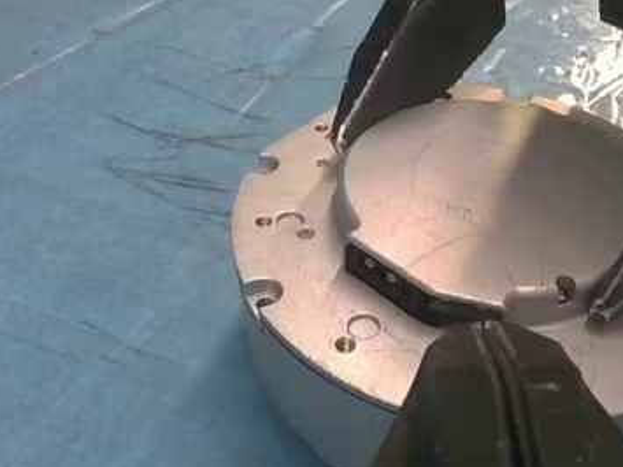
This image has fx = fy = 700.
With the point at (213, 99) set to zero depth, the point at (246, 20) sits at 42 millimetres.
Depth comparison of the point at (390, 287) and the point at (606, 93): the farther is the point at (606, 93).
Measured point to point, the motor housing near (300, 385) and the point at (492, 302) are 34 millimetres apart.
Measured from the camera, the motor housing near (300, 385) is 113 millimetres away.
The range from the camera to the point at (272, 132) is 210 millimetres.
